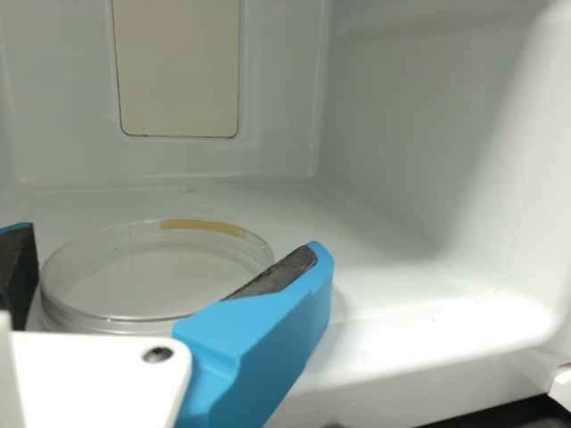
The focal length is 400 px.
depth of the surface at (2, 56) 22.9 centimetres
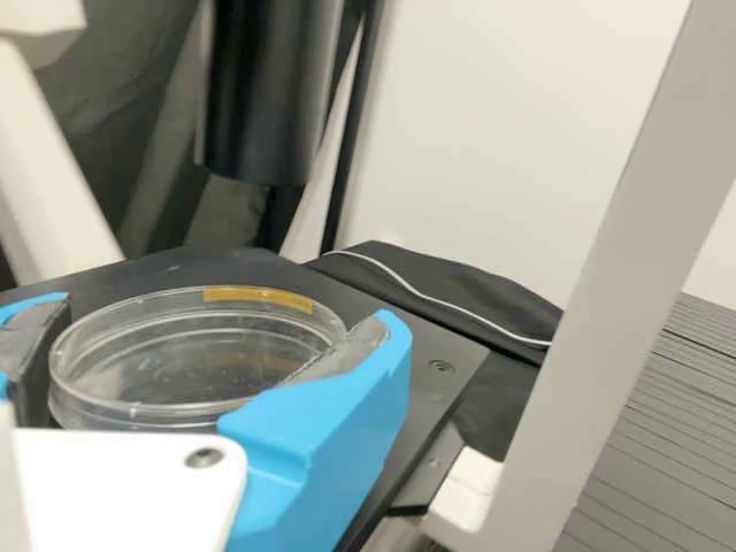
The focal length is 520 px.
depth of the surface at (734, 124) 11.7 centimetres
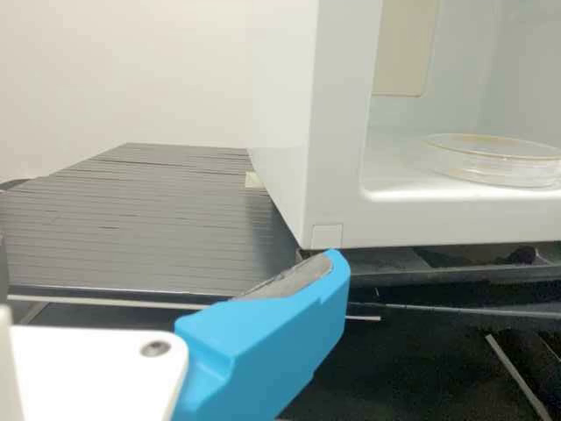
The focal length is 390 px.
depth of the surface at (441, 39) 47.0 centimetres
